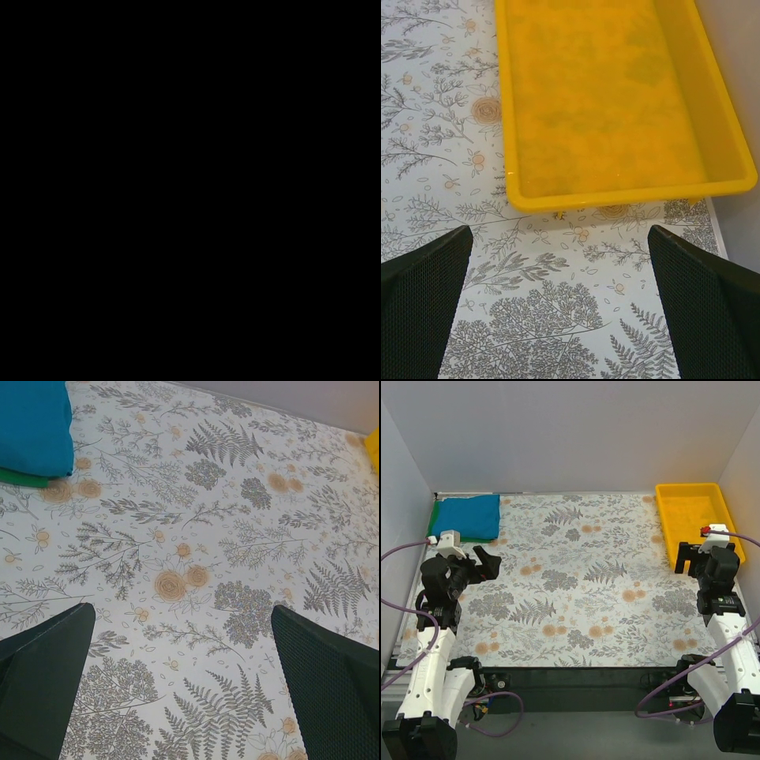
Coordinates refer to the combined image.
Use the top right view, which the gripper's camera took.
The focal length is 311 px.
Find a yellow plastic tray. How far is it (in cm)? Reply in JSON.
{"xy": [624, 193], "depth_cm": 28.7}
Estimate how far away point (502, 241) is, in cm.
32.0
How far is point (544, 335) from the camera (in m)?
0.29
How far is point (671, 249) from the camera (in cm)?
12.0
